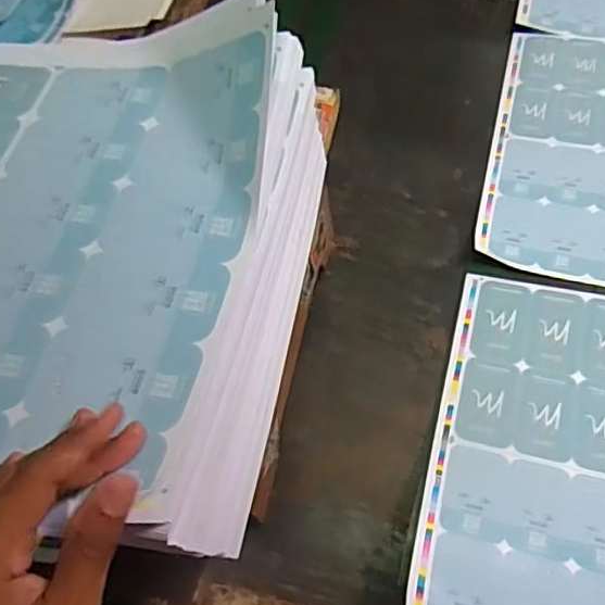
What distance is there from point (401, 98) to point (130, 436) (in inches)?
24.52

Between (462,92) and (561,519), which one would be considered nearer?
(561,519)

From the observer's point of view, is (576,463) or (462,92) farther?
(462,92)

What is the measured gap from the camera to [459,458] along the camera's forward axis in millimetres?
584

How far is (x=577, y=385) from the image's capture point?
0.621 meters

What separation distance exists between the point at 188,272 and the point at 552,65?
0.675 m

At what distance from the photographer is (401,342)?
26.41 inches

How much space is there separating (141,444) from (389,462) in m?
0.331

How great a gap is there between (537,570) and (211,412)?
30.4 cm

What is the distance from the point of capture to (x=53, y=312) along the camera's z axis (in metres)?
0.398

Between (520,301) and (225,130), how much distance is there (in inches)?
15.19

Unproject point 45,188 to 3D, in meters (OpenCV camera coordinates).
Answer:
(-0.171, -0.076, 0.453)

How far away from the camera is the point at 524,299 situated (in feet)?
2.231

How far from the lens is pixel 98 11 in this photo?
0.856 meters

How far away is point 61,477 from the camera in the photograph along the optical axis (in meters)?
0.296

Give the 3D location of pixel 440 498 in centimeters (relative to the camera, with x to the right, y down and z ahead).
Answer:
(12.1, 17.0, 55.3)

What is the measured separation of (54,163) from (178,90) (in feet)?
0.327

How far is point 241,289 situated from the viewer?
41.1cm

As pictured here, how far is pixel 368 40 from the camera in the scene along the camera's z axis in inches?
34.60

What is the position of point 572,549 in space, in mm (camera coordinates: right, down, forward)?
(224, 203, 517)
